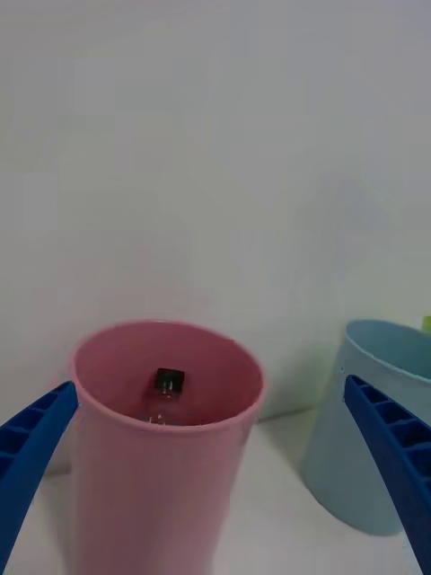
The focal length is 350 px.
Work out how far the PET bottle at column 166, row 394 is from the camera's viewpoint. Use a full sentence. Measured from the camera, the PET bottle at column 166, row 394 is 367 mm away.
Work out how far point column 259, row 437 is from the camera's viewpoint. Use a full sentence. Measured from the camera, point column 259, row 437 is 556 mm away.
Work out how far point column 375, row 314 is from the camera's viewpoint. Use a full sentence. Measured from the camera, point column 375, row 314 is 605 mm away.
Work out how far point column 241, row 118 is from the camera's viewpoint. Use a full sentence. Measured from the camera, point column 241, row 118 is 381 mm away.
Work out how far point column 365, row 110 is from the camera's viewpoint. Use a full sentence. Measured from the camera, point column 365, row 110 is 443 mm away.
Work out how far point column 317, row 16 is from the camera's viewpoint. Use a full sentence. Measured from the camera, point column 317, row 16 is 376 mm away.
